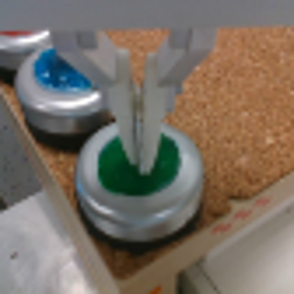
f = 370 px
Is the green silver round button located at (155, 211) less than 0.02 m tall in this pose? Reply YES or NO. NO.
